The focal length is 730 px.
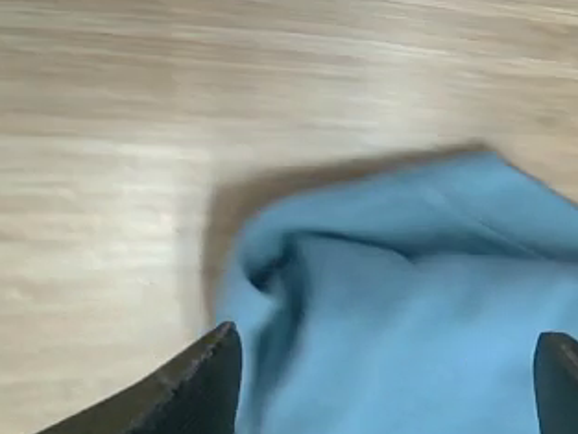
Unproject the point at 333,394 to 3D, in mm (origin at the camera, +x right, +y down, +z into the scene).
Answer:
(14, 55, 225)

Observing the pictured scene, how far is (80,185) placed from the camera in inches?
8.35

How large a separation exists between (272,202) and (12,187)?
0.07 meters

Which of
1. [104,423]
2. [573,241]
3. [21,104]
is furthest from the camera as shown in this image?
[573,241]

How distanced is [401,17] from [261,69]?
4.3 centimetres

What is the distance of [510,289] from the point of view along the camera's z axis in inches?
9.12

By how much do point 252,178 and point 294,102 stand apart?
1.03 inches

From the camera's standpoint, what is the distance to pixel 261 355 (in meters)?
0.22

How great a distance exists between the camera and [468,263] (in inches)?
9.06

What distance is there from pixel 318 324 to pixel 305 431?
0.130 feet

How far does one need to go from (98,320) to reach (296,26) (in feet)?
0.35

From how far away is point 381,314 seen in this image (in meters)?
0.22

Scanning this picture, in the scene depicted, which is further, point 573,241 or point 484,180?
point 573,241

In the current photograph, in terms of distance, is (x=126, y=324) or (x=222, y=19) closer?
(x=222, y=19)

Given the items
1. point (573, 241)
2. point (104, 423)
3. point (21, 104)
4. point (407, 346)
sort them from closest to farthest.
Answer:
point (104, 423) < point (21, 104) < point (407, 346) < point (573, 241)

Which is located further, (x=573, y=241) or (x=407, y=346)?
(x=573, y=241)

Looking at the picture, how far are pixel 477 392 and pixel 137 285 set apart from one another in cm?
11.7

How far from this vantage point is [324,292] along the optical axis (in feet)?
0.70

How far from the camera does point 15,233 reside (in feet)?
0.70

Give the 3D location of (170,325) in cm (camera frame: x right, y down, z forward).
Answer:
(-3.7, 3.5, 23.9)

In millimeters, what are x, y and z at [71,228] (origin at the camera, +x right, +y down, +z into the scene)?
(-60, 3, 217)

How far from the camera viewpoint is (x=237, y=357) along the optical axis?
5.77 inches

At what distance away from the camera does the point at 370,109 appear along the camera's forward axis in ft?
0.73
